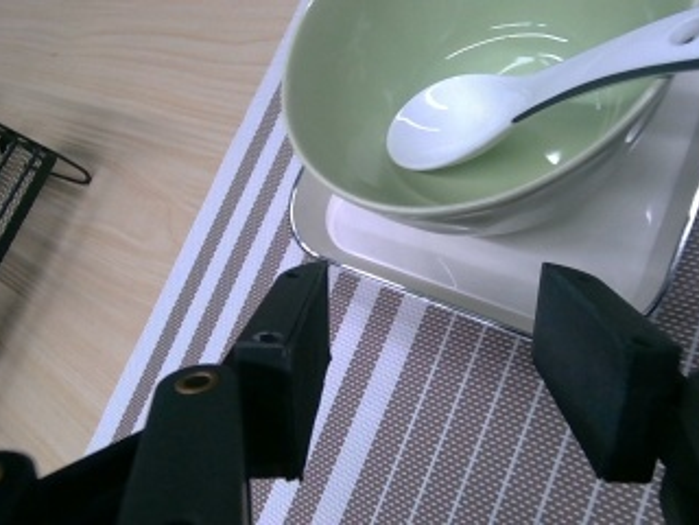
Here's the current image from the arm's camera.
Question: camera distance: the bowl at (x=361, y=112) less than the point at (x=53, y=213)?
Answer: yes

Question: So how far away from us is the placemat at (x=448, y=427) in this picture? (in centimetres) Round it. Tell me briefly.
Answer: Depth: 17 cm.

Question: Can you tell how far the point at (x=403, y=99) is from the camera? (in centimetres) Round it. Tell me briefly.
Answer: About 19 cm.

Question: Please report the distance between the lens and the plate at (x=603, y=250). (in centimetres) Round it. Tell me briefly.
Answer: About 16 cm.

Question: I want to know how far the point at (x=446, y=462) is from the camera. (in centimetres) Round it. Answer in a sentence.
Answer: I'd estimate 17 cm.

Question: Give me the direct distance from the placemat at (x=448, y=427) to the spoon at (x=492, y=103). (in centimetres) Round it. Tell me briefly.
Answer: Approximately 12 cm.

Question: How far is the point at (x=84, y=117) from me, looking through this camera? (in centimetres) Round it. Answer in a sentence.
Answer: The depth is 37 cm.

